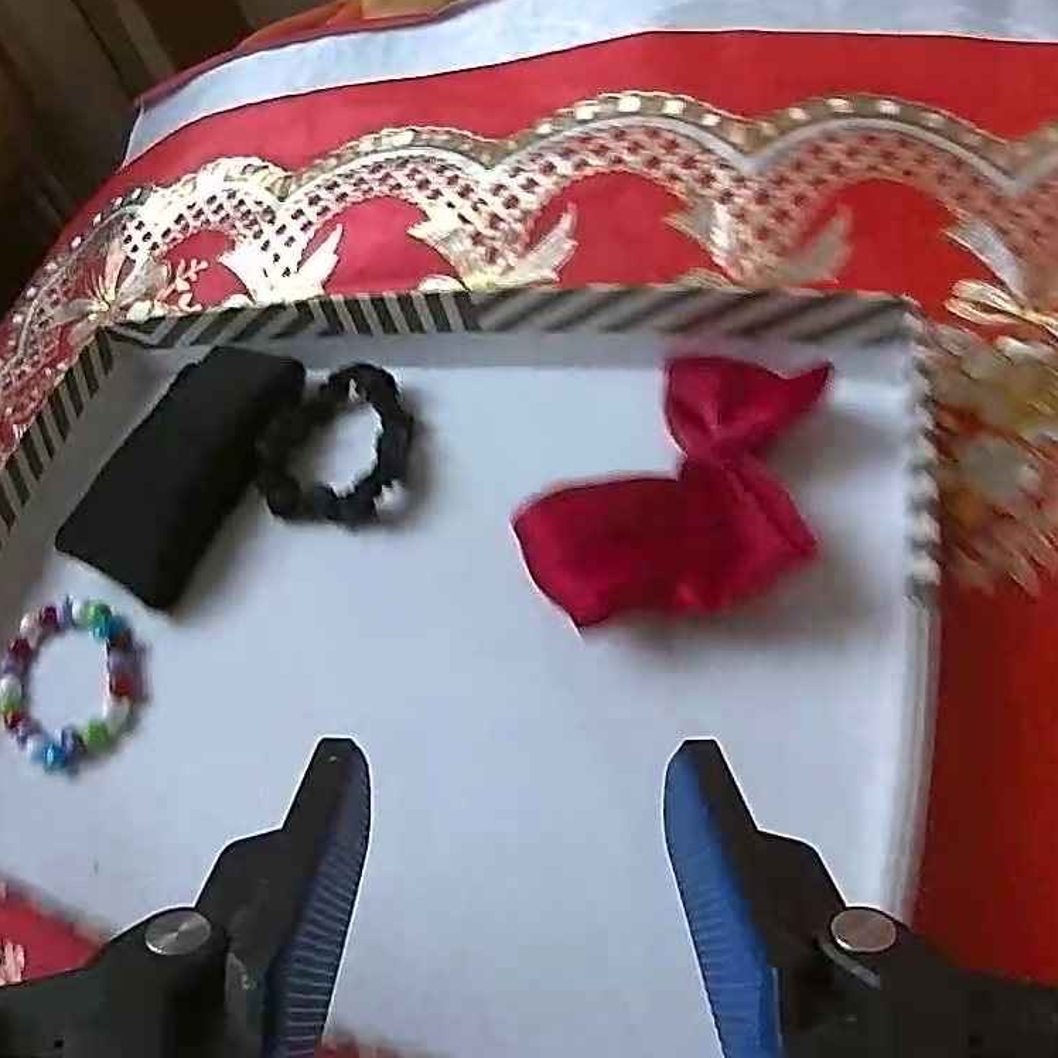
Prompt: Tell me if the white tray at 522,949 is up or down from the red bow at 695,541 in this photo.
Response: Down.

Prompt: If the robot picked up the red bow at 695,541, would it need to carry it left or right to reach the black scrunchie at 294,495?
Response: Left.

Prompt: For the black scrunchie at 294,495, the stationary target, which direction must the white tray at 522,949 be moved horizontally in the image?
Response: Left.

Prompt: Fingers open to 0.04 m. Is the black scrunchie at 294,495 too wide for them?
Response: Yes.

